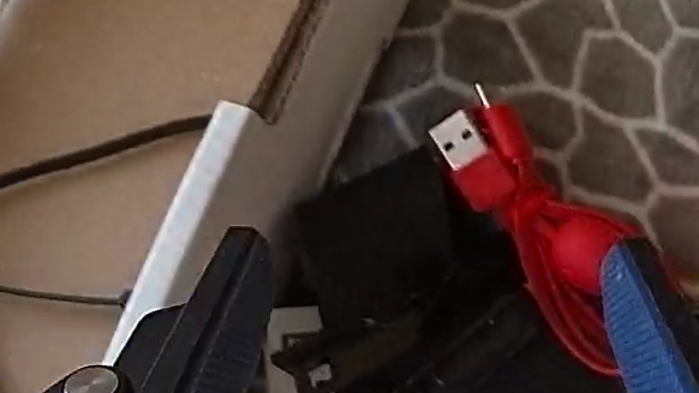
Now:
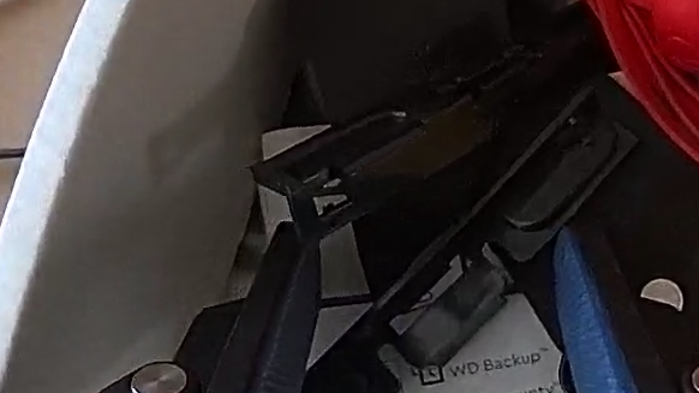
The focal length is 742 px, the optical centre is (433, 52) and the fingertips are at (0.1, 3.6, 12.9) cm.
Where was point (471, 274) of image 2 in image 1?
out of view
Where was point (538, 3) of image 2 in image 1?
[476, 226]
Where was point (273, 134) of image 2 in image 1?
[278, 310]
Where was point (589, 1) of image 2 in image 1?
[511, 232]
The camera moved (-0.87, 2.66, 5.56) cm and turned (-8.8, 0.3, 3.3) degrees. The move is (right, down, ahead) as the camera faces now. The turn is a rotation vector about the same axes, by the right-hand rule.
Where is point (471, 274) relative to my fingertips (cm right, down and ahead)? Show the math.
Same point in image 1: out of view, so can't triangulate
Estimated depth ≈ 12.1 cm
Right of the camera = (x − centre x) × depth / focal length = (471 − 433) × 12.1 / 742 = 0.6 cm
Down from the camera = (y − centre y) × depth / focal length = (274 − 52) × 12.1 / 742 = 3.6 cm
Offset = (right, down, depth) − fingertips = (0.6, 3.6, 12.1) − (0.1, 3.6, 12.9) = (0.5, 0.0, -0.8) cm
Between the fingers? yes
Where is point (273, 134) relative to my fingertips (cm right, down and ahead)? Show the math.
Same point in image 1: (278, 310)
Lens distortion: too large to triangulate
Estimated depth ≈ 14.2 cm
Right of the camera = (x − centre x) × depth / focal length = (273 − 433) × 14.2 / 742 = -3.1 cm
Down from the camera = (y − centre y) × depth / focal length = (134 − 52) × 14.2 / 742 = 1.6 cm
Offset = (right, down, depth) − fingertips = (-3.1, 1.6, 14.2) − (0.1, 3.6, 12.9) = (-3.2, -2.0, 1.3) cm
Between the fingers? no
